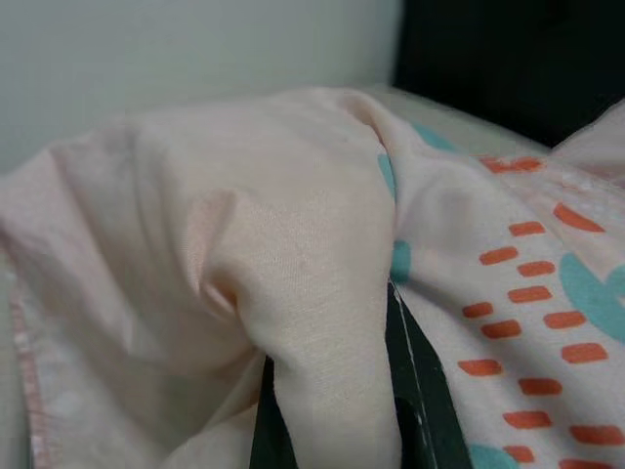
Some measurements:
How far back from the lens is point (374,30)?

90.1 cm

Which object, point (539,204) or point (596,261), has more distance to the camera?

point (539,204)

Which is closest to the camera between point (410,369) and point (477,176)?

point (410,369)

